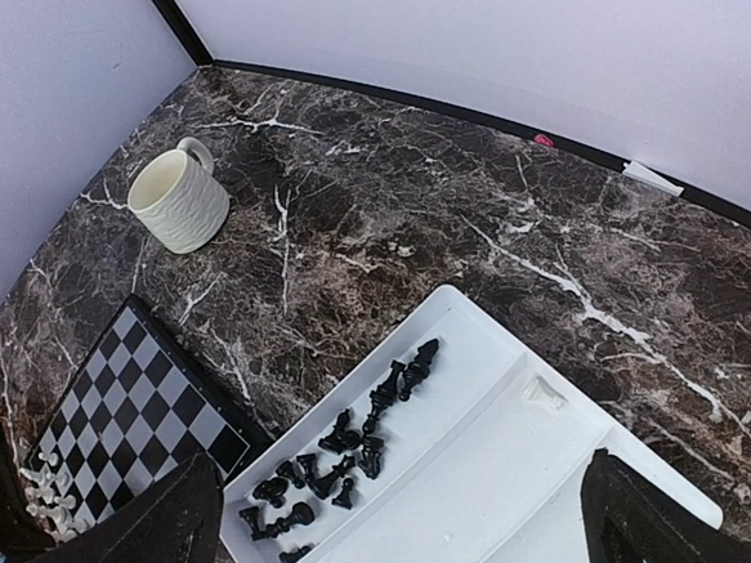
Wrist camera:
Q: Robot, is the tray seen at (x=494, y=439) under 12 cm from your finger tips?
A: no
Q: For the pawn seen at (x=344, y=497), give the up-or-down offset from the gripper's boresight in the wrist image. I need it in cm. Reply in plain English.
A: Moving 19.5 cm down aligns it.
Q: Should the TCP slide left or right to align with the pawn seen at (x=344, y=497)? Reply in plain English.
A: Looks like left.
Q: What's the along-axis gap between the gripper tips and the pawn seen at (x=344, y=497) (cm)? Reply in plain English.
A: The pawn seen at (x=344, y=497) is 12.8 cm ahead.
